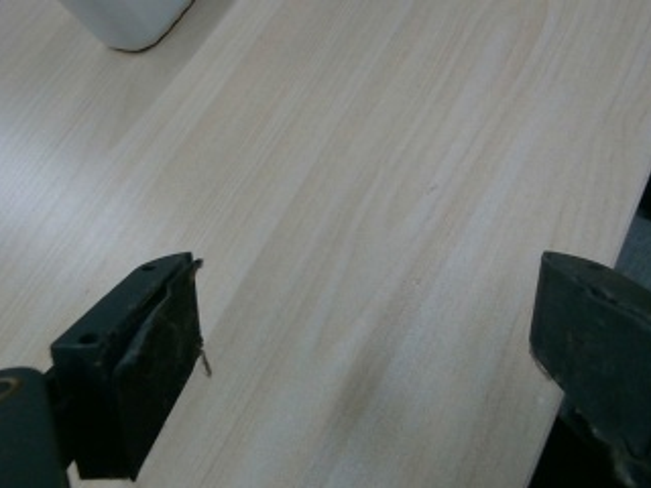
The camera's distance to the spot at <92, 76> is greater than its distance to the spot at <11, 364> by 9.7 centimeters.
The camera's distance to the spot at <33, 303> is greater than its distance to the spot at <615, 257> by 9.0 centimeters.
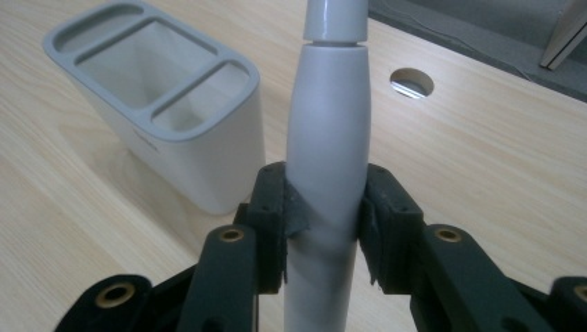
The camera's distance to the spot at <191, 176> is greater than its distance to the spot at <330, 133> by 11.7 centimeters.
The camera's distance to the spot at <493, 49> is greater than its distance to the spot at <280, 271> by 133.2 centimeters.
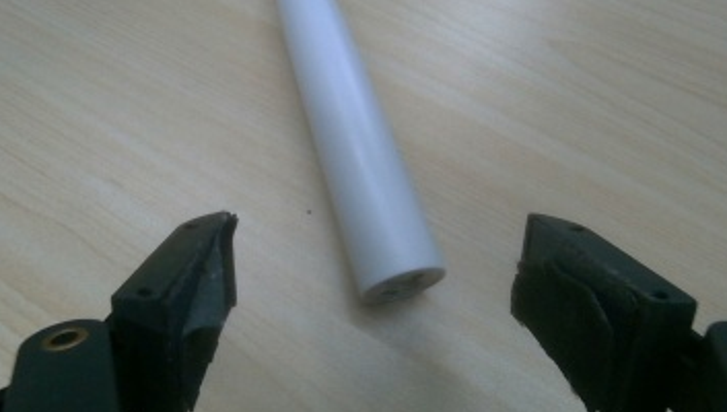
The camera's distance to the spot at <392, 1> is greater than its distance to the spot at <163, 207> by 6.7 centimeters.
